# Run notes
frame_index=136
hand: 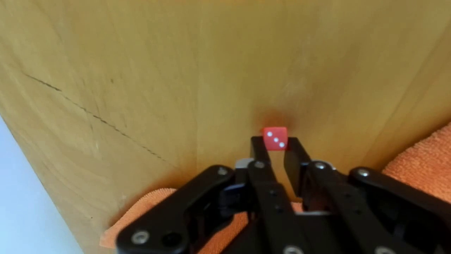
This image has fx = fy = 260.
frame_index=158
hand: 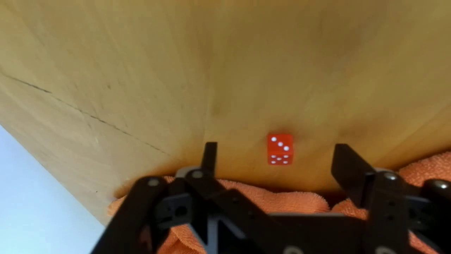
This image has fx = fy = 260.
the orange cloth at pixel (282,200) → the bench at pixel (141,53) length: 0.163 m
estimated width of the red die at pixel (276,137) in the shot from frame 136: 0.016 m
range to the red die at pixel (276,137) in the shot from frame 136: 0.167 m
